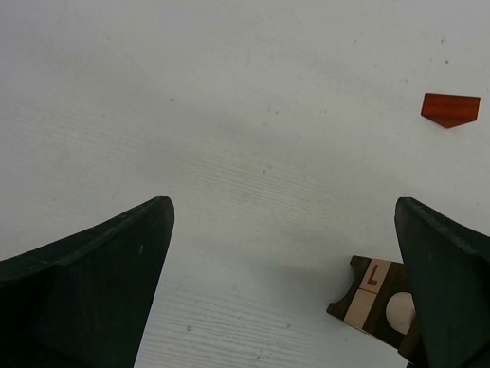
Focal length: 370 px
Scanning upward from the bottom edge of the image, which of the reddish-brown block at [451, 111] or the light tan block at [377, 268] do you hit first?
the light tan block
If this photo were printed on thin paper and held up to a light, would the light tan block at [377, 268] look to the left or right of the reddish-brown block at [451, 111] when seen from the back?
right
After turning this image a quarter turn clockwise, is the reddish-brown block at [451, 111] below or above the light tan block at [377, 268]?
below
